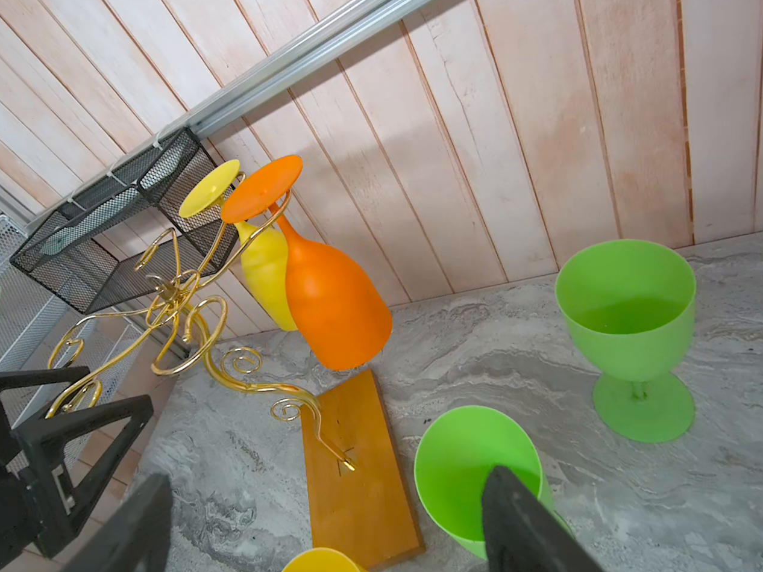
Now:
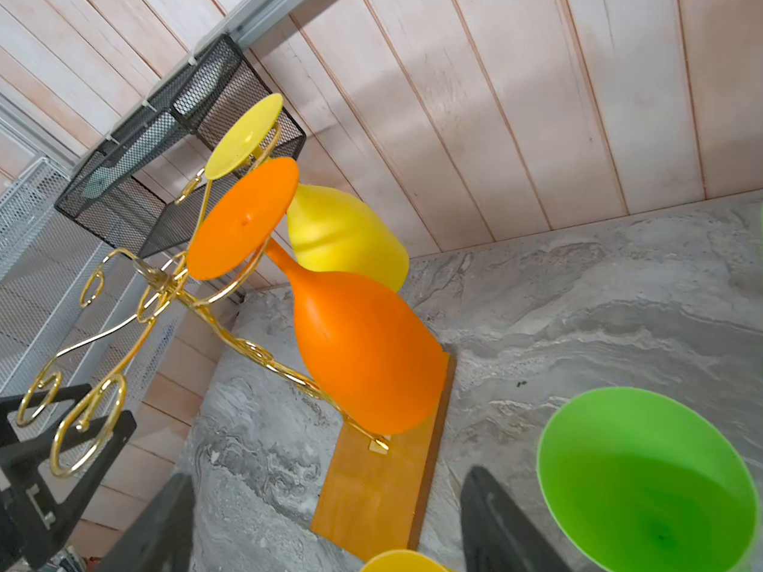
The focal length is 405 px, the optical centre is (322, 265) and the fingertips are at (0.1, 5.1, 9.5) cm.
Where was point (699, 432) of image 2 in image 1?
[517, 436]
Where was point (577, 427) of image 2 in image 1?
[443, 443]
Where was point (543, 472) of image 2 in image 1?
[420, 483]
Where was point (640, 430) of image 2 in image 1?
[488, 441]
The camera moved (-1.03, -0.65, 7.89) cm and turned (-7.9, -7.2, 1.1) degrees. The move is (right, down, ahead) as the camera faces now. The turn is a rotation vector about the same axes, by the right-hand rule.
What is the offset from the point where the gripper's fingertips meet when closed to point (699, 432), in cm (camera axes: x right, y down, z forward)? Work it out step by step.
Same point in image 1: (517, 436)
Lens distortion: small
Without the rotation = (517, 436) rotated by (7.9, 7.2, -1.1) degrees = (575, 379)
Disparity in x = 575 - 699 = -124 px
Pixels from centre = 575 - 322 = 253 px
Depth = (focal length * move right - pixels from centre * move ahead) / disparity = (405 * (-1.03) - 253 * 7.89) / (-124) = (-417.15 - 1996.17) / (-124) = -2413.32 / (-124) = 19.5 cm
Right of the camera ~ 18.3 cm
Down from the camera ~ 7.5 cm
Offset = (right, down, depth) - fingertips = (18.3, 7.5, 19.5) - (0.1, 5.1, 9.5) = (18.2, 2.4, 10.0) cm
Between the fingers? no
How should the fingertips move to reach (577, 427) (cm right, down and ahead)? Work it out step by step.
Same point in image 1: (443, 443)
Lens distortion: small
Without the rotation = (443, 443) rotated by (7.9, 7.2, -1.1) degrees = (496, 383)
Disparity in x = 496 - 577 = -81 px
Pixels from centre = 496 - 322 = 174 px
Depth = (focal length * move right - pixels from centre * move ahead) / disparity = (405 * (-1.03) - 174 * 7.89) / (-81) = (-417.15 - 1372.86) / (-81) = -1790.01 / (-81) = 22.1 cm
Right of the camera ~ 14.0 cm
Down from the camera ~ 8.3 cm
Offset = (right, down, depth) - fingertips = (14.0, 8.3, 22.1) - (0.1, 5.1, 9.5) = (13.9, 3.2, 12.6) cm
Between the fingers? no
